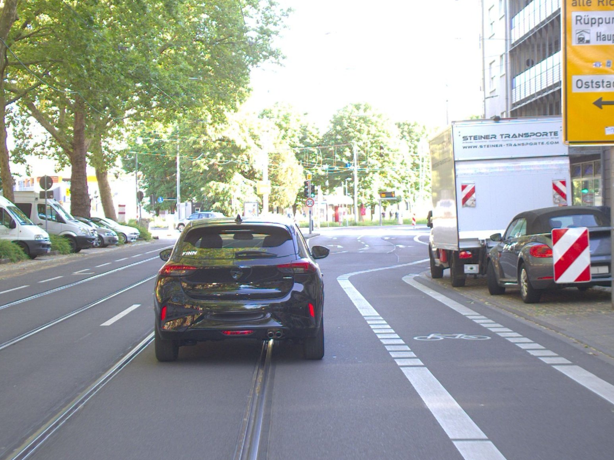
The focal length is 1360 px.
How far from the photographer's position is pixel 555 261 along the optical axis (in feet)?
62.6

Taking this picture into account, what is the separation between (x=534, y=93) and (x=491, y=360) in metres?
48.6

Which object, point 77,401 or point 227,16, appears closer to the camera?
point 77,401

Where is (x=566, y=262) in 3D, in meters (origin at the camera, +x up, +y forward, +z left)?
(-0.45, 19.04, -3.63)

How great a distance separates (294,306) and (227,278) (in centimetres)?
68

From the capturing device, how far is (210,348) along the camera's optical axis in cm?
1340

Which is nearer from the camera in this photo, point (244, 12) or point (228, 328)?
point (228, 328)

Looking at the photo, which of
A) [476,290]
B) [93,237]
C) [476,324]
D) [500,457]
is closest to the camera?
[500,457]

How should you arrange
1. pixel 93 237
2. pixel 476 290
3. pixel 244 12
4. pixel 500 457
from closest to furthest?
pixel 500 457 → pixel 476 290 → pixel 93 237 → pixel 244 12

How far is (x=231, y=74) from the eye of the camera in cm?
7663

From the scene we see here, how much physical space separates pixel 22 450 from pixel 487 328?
30.7 ft

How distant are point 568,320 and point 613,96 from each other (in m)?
3.25

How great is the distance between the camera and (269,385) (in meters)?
12.1

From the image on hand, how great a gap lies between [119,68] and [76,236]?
8041 millimetres

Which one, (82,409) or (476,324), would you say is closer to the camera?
(82,409)

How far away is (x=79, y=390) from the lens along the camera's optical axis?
463 inches

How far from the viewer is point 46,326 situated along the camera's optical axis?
18604mm

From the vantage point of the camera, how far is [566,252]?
1906 cm

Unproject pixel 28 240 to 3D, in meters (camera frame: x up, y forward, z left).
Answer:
(-0.36, 47.07, 9.63)

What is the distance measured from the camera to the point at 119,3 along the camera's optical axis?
55.1 m

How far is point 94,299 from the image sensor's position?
23880mm

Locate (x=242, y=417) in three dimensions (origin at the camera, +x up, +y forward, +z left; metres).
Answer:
(-1.39, 10.19, 0.48)

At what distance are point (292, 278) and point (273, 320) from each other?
1.53 ft
